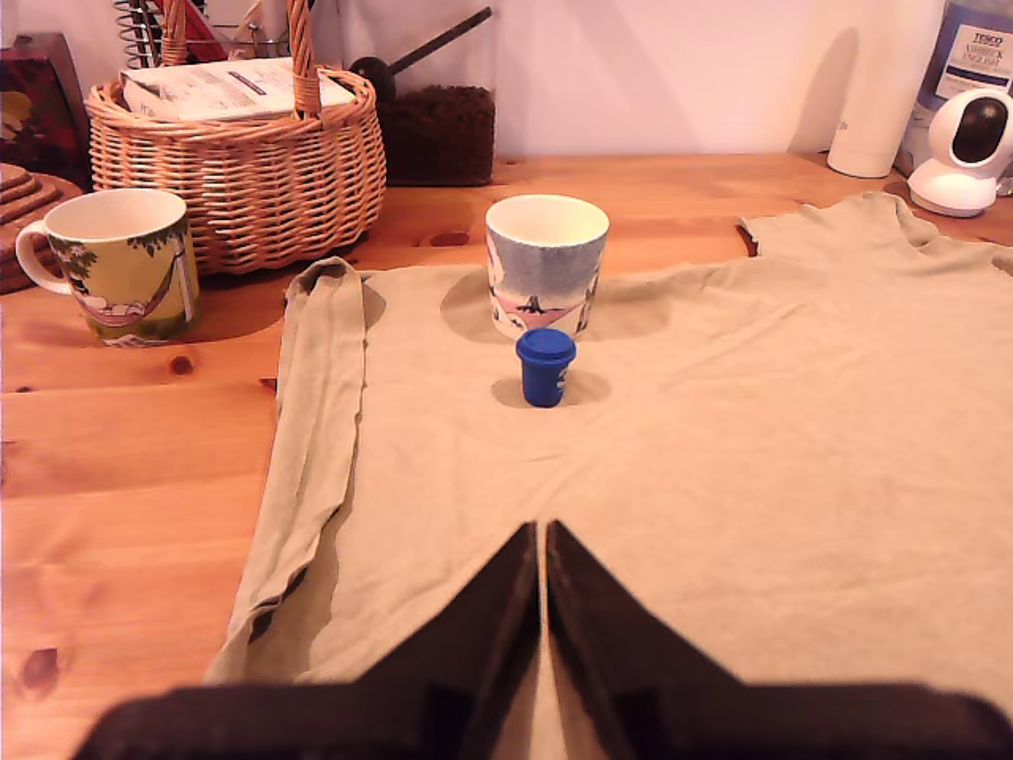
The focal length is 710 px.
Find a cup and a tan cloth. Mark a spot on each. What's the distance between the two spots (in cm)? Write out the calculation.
Cup: pixel (121, 244), depth ≈ 42.2 cm
Tan cloth: pixel (776, 444), depth ≈ 41.9 cm
Offset across the image ≈ 40.2 cm
Depth offset = 42.2 - 41.9 = 0.3 cm
Straight-line distance = √(offset across the image² + depth offset²) = √(40.2² + 0.3²) = 40.2 cm
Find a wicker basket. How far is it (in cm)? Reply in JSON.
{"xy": [279, 190], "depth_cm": 50.6}
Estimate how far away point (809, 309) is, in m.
0.546
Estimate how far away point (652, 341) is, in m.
0.503
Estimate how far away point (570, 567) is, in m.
0.107
